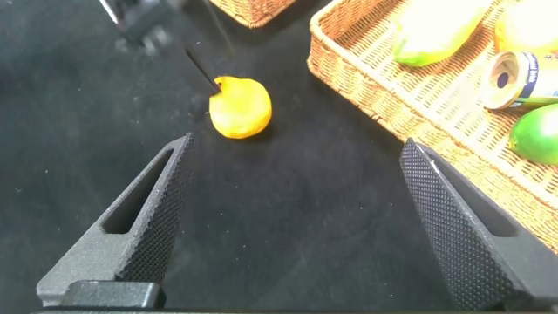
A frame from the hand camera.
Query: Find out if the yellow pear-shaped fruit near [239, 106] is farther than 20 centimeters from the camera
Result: Yes
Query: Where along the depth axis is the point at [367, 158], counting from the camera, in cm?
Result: 34.0
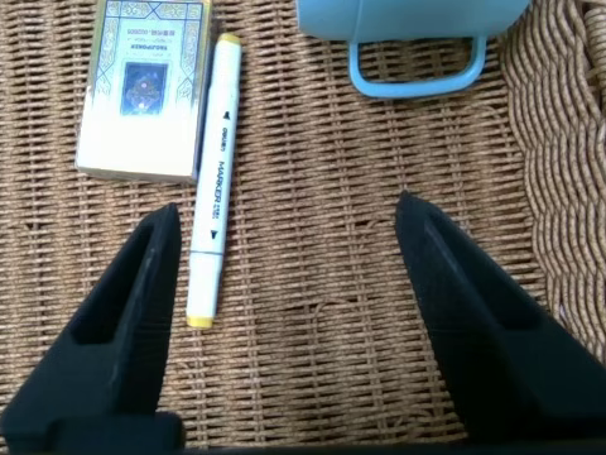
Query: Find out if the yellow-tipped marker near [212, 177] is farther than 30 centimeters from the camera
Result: No
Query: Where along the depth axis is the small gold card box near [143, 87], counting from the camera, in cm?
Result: 20.0
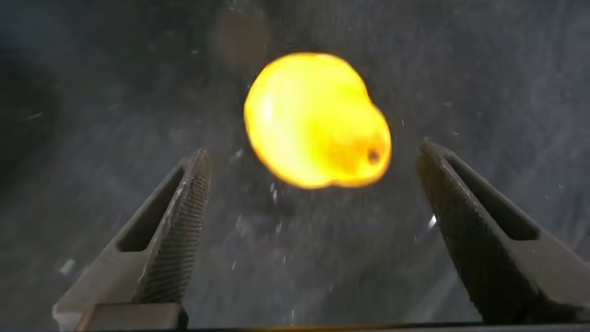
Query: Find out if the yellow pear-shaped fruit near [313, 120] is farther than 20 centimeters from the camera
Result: No
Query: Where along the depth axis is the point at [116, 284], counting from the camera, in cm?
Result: 7.1
